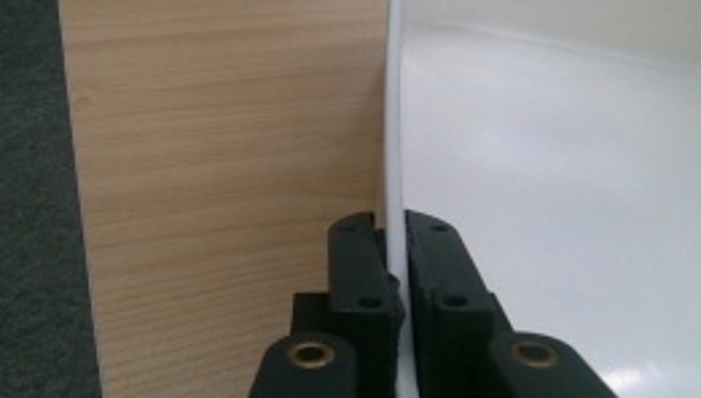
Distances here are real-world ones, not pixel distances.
Judging from the image, how far is the spot at (423, 82) from the spot at (369, 388)? Round it. Say it as you would aloud.
=> twenty centimetres
From where this photo was taken, how far away is the spot at (256, 302)? Round it. Say it as you would aloud.
=> eighteen centimetres
For this image, determine the depth of the spot at (216, 267). Round it. Say it as you would aloud.
=> nineteen centimetres
